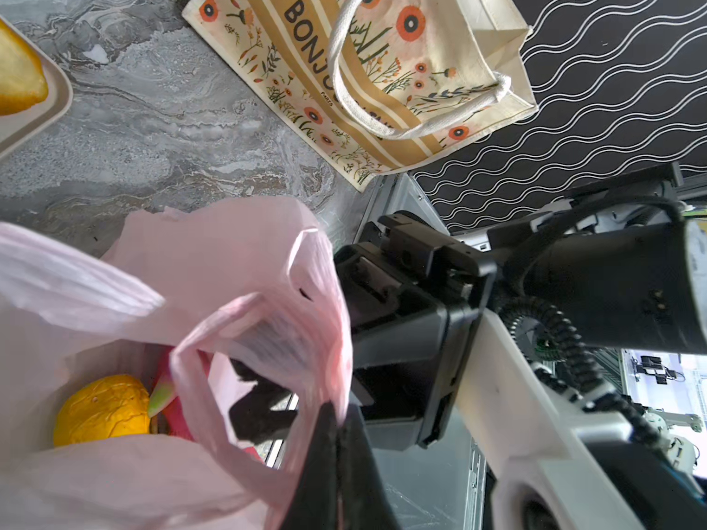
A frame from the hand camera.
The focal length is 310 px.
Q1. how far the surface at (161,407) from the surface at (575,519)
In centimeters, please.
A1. 32

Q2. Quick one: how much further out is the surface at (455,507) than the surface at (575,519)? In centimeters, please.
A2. 58

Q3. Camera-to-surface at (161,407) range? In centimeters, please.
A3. 29

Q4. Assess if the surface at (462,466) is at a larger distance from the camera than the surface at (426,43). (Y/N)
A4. Y.

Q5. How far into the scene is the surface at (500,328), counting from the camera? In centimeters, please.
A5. 14

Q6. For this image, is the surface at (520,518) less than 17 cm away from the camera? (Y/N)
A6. Y.

